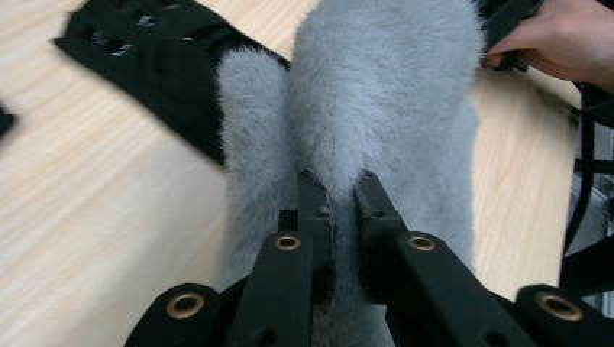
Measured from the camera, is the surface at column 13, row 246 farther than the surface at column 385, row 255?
Yes.
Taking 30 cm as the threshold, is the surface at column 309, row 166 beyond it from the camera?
No.
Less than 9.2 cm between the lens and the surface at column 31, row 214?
No.
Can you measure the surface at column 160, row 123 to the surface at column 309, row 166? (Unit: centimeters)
13.7
